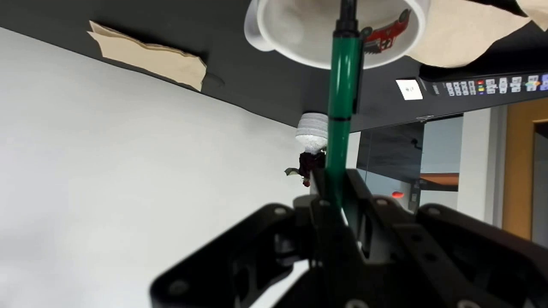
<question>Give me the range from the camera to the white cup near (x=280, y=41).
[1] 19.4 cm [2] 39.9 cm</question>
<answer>[1]</answer>
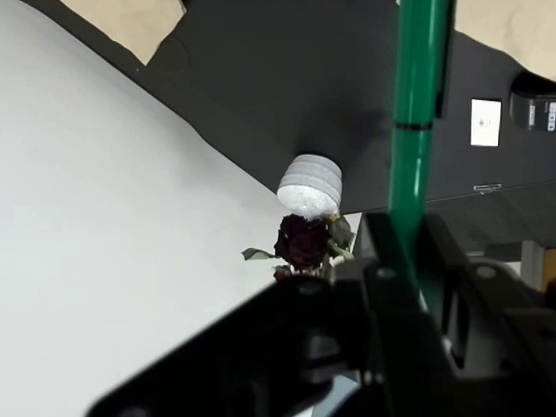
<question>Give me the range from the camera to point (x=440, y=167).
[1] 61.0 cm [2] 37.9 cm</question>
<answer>[1]</answer>
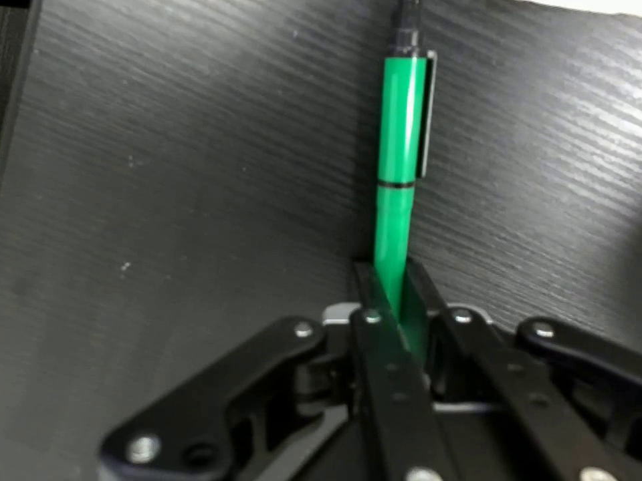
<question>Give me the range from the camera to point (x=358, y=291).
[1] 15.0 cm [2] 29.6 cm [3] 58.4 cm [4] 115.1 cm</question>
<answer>[1]</answer>
